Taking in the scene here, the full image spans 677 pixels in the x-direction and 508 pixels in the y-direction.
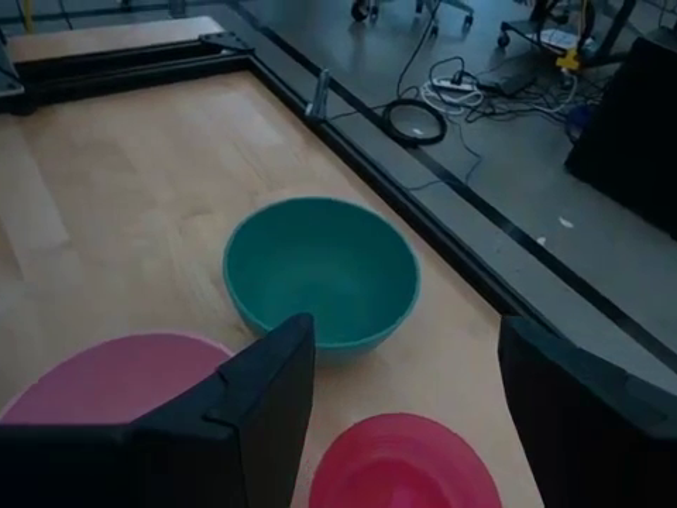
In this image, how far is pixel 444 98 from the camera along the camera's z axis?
2.359 metres

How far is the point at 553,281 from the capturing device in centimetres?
155.2

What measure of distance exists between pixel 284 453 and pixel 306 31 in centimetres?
301.6

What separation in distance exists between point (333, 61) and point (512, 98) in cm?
100.3

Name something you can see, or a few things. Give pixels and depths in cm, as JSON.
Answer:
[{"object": "magenta bowl", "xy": [395, 459], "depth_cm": 32.3}, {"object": "dark frame rail", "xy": [439, 225], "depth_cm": 49.4}, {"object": "teal bowl", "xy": [319, 275], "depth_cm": 42.2}]

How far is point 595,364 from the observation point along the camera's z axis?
0.074 metres

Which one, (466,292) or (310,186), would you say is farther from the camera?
(310,186)

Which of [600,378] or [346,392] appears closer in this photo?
[600,378]

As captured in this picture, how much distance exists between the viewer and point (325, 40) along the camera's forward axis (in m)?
2.717

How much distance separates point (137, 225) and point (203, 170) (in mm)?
105

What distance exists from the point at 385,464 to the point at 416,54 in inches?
109.99

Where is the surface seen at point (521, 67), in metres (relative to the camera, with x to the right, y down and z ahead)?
(1.130, -1.155, 2.781)

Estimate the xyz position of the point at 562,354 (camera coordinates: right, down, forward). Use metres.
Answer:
(0.040, 0.018, 0.079)

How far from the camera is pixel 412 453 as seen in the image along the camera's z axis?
32.2 cm

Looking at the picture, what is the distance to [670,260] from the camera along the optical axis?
1715 mm

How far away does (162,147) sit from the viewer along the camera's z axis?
53.9 cm

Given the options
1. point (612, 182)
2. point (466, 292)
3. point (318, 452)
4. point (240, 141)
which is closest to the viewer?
point (318, 452)

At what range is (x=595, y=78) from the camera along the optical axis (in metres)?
2.694
